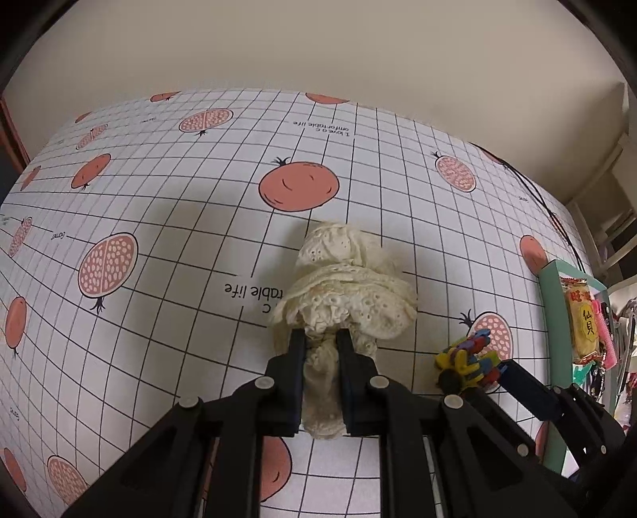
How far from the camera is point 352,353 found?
0.096m

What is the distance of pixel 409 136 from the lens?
10.43 inches

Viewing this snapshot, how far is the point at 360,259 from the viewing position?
13.7 centimetres

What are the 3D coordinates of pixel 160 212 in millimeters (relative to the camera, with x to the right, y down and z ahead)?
(-132, -51, 171)

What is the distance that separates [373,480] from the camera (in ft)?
0.354

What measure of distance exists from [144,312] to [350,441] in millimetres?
156

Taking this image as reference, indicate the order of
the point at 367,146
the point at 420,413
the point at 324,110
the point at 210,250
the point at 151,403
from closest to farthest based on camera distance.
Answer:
the point at 420,413, the point at 151,403, the point at 210,250, the point at 367,146, the point at 324,110

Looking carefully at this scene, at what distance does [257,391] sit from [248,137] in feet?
0.802

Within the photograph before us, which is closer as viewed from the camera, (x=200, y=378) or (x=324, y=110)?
(x=200, y=378)

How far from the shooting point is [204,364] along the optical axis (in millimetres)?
128

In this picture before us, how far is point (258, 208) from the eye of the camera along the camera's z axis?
0.182 metres

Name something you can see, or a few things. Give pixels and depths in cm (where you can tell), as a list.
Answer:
- bunched cream lace cloth (350, 286)
- pomegranate-print tablecloth (159, 223): 16.7 cm

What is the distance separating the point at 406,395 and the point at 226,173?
0.698ft

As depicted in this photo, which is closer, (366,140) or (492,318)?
(492,318)

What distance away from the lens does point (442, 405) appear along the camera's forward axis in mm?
63

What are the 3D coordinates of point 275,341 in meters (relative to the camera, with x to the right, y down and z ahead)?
(-0.022, 0.035, 0.123)

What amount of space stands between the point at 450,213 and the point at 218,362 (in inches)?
9.14

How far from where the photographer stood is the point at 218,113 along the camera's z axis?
246 millimetres
